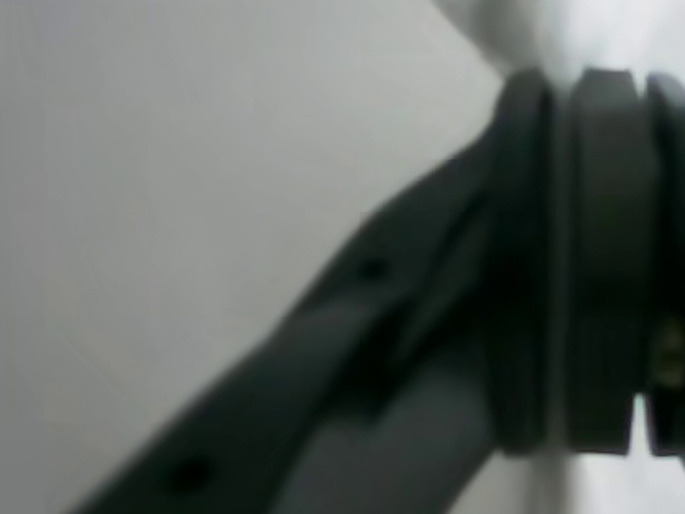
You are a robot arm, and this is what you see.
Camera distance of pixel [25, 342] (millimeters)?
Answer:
Maybe 166 millimeters.
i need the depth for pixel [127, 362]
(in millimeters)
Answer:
That's 164 millimeters.
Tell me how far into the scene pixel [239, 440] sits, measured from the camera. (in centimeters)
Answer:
6.9 centimeters.
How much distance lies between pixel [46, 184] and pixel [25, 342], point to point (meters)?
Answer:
That's roughly 0.026 meters.
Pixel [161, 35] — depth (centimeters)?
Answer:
16.2 centimeters from the camera.
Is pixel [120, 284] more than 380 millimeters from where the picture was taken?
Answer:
no
